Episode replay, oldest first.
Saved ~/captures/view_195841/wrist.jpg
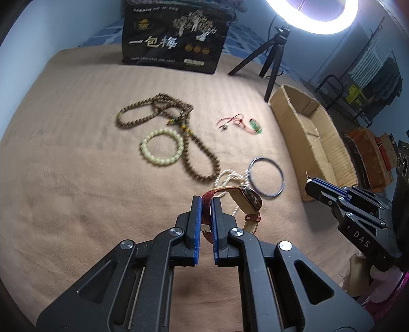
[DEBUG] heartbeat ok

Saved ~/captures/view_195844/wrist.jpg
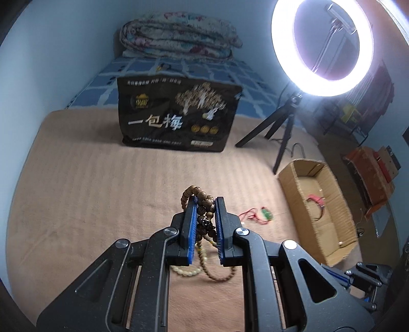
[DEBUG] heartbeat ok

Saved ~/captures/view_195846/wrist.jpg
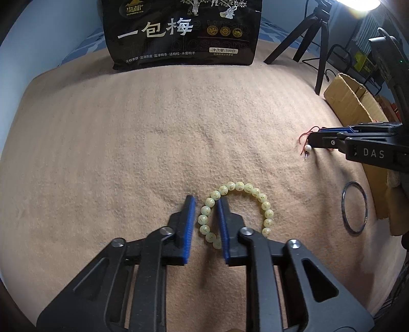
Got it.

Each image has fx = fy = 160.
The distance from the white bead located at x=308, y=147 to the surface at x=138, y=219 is 0.18 metres.
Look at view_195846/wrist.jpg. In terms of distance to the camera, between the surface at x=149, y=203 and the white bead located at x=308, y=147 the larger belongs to the white bead located at x=308, y=147.
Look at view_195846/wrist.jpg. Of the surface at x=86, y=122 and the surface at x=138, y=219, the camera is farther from the surface at x=86, y=122.
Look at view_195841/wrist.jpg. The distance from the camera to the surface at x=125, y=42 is 0.25 metres.
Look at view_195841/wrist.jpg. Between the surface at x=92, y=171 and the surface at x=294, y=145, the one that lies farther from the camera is the surface at x=294, y=145.
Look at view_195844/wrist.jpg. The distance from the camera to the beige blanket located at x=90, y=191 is 0.23 metres.
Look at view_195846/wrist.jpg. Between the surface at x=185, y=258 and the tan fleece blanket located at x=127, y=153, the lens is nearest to the surface at x=185, y=258.
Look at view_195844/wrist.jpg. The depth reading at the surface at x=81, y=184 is 0.23 metres.
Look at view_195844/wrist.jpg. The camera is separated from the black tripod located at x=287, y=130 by 0.33 metres.
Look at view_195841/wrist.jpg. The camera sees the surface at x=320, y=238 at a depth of 0.21 metres.
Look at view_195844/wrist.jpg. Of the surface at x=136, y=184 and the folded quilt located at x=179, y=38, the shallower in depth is the surface at x=136, y=184.
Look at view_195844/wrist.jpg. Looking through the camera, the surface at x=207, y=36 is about 0.71 metres away.
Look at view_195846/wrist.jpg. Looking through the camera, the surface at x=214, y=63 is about 0.22 metres away.
